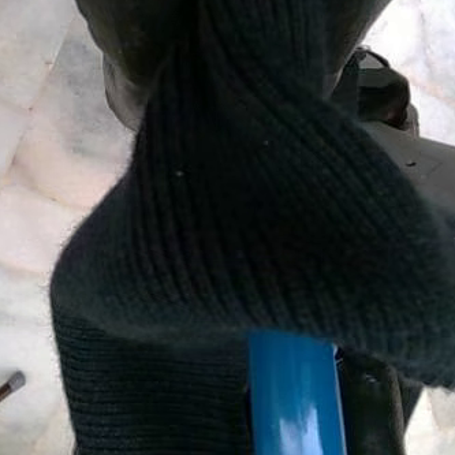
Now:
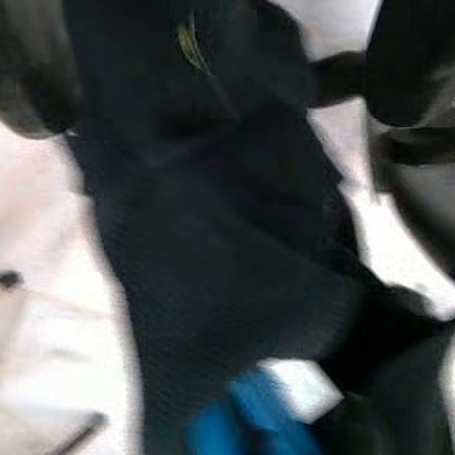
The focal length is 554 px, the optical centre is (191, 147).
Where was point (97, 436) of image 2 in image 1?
[14, 392]
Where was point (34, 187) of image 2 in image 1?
out of view
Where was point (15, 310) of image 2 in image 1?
out of view
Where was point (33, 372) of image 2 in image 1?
out of view
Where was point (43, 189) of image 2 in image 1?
out of view
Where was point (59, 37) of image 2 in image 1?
on the gripper
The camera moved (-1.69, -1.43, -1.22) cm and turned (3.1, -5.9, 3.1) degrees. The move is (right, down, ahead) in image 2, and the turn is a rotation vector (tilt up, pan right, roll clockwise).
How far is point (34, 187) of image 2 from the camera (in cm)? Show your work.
In image 1: out of view, so can't triangulate
Estimated depth ≈ 88.6 cm
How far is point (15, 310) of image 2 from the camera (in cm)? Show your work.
In image 1: out of view, so can't triangulate
Estimated depth ≈ 94.3 cm
